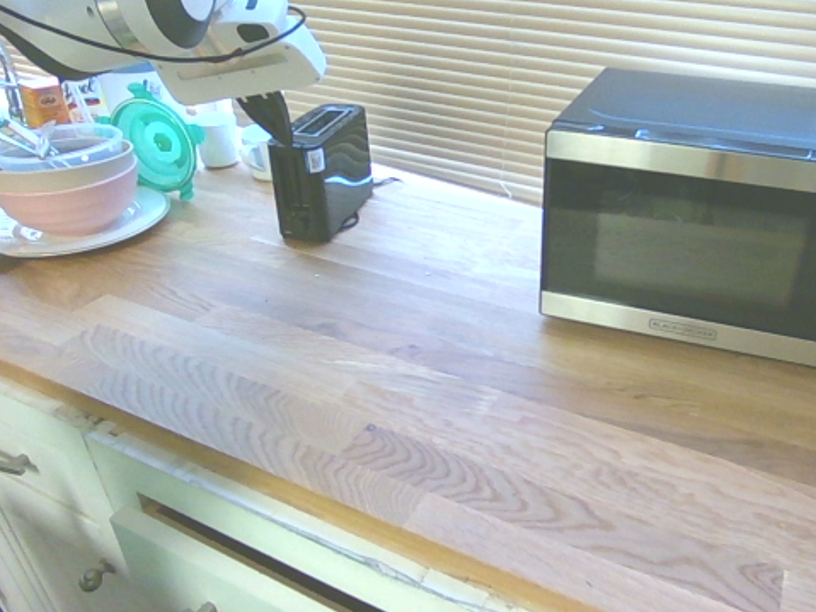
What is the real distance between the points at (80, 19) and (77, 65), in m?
0.05
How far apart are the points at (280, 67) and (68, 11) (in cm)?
22.4
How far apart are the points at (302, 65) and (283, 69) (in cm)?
2.4
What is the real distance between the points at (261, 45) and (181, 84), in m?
0.13
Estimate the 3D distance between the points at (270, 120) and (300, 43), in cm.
14.2
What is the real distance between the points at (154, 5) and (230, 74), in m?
0.20
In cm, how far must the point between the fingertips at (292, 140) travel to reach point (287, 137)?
2.1
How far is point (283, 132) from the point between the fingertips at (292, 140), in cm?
2.9
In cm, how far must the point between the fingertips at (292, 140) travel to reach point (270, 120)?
5.1
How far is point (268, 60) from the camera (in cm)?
78.9
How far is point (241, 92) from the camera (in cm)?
82.5
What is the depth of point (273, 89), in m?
0.83
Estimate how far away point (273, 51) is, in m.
0.78
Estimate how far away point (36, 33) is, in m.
0.61
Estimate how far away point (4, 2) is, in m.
0.58
